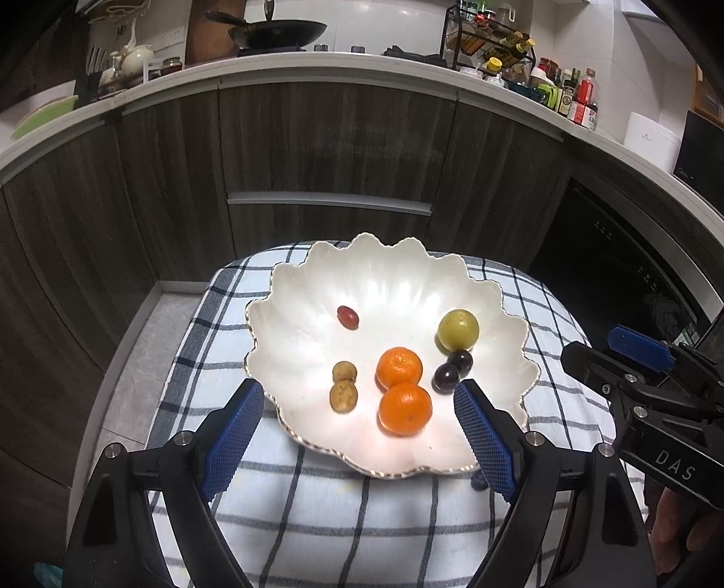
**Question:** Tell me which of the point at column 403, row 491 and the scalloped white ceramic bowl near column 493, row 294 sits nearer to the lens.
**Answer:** The point at column 403, row 491

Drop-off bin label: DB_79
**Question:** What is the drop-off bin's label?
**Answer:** DB_79

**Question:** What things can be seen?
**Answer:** A white scalloped bowl of small fruits, a checked cloth, gripper jaws, dark cabinets, and a counter with a pan and bottles.

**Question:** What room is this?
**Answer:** A kitchen

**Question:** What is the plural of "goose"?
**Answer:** Geese

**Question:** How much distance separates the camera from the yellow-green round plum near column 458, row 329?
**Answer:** About 27.8 cm

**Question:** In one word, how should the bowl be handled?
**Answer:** Carefully

